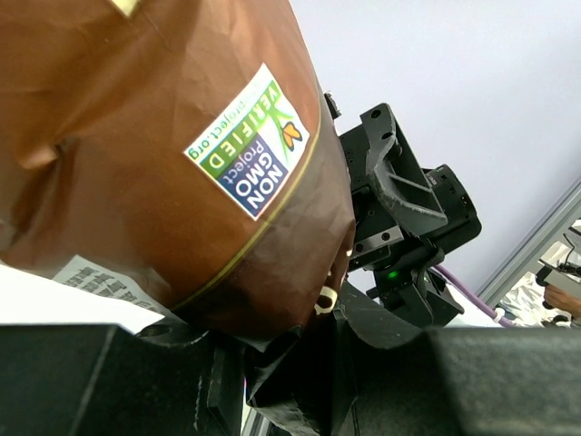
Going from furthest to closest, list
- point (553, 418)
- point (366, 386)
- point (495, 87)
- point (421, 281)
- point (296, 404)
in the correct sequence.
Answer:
point (495, 87) → point (421, 281) → point (296, 404) → point (366, 386) → point (553, 418)

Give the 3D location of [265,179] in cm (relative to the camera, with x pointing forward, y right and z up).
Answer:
(7.2, -0.5, 0.9)

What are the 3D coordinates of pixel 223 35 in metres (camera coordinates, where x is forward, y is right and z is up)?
(0.062, -0.012, 0.033)

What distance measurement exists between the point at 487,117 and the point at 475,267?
0.820 feet

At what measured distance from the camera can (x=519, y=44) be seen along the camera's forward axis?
51.3 centimetres

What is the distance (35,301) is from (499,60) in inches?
29.32

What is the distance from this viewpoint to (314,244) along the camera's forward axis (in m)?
0.084

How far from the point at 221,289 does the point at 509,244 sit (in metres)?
0.658

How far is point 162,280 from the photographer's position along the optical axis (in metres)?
0.069

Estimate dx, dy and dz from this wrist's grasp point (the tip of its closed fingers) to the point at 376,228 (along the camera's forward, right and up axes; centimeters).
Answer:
(10.4, 6.2, 1.4)

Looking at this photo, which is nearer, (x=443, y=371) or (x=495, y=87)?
(x=443, y=371)

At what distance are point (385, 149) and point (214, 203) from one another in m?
0.164

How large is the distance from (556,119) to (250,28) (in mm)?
653

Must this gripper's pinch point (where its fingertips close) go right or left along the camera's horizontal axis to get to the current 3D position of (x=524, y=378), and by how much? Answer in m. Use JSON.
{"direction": "right", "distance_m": 0.023}

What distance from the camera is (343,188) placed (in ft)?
0.307

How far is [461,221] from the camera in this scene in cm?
30.2

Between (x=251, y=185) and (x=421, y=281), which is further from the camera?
(x=421, y=281)

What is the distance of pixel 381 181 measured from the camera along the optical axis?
0.173 m

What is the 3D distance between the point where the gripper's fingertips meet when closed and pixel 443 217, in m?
0.118

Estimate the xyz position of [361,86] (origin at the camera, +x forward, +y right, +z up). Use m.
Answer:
(0.569, 0.113, 0.217)

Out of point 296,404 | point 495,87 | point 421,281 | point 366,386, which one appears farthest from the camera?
point 495,87

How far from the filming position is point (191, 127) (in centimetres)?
6.2

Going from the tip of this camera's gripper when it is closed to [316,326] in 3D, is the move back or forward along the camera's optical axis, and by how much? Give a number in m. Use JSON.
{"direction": "back", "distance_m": 0.056}

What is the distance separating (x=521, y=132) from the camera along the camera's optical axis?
556mm

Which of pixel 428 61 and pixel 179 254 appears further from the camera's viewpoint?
pixel 428 61

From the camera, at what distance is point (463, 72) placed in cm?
53.9

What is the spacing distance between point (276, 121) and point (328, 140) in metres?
0.020
